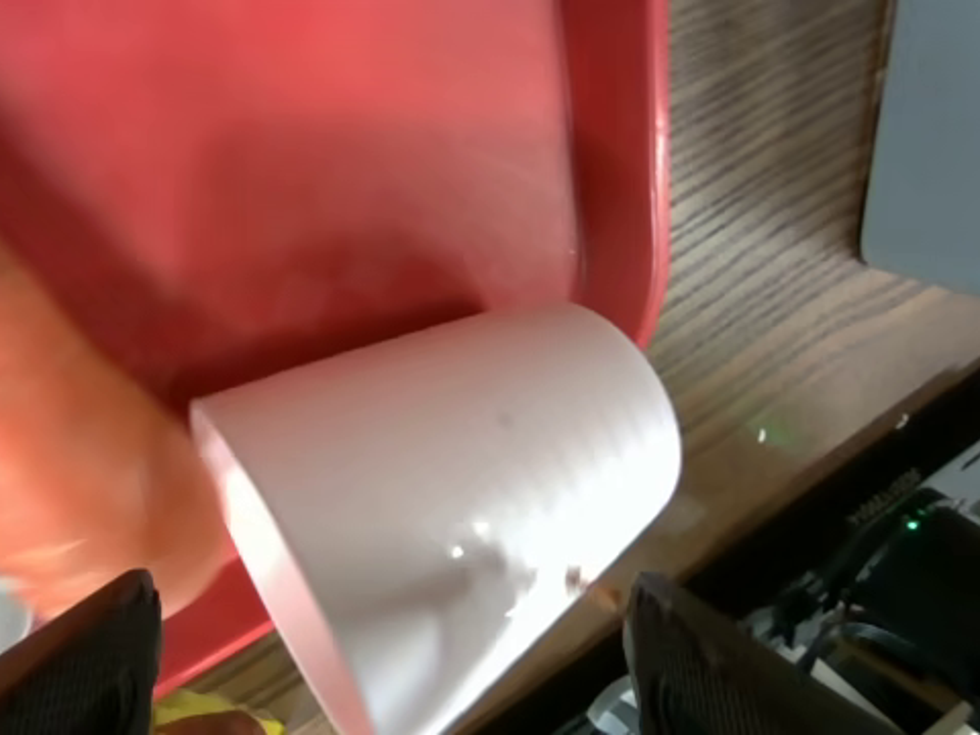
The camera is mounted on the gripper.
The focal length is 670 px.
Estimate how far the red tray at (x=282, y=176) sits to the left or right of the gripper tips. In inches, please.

Should be 0.9 in to the left.

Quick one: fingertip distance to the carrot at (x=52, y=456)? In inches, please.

roughly 2.2 in

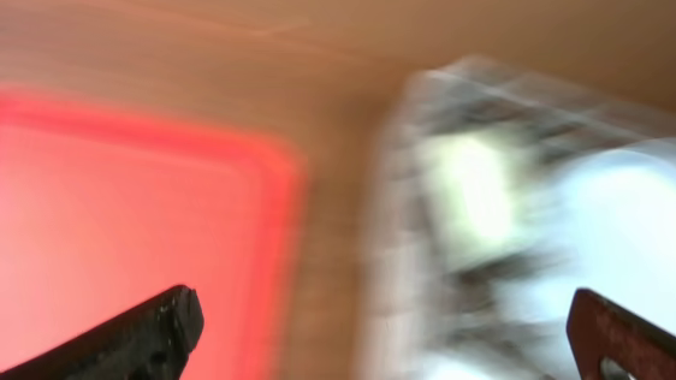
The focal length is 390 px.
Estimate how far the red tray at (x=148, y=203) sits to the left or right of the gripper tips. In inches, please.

Should be 7.8 in to the left.

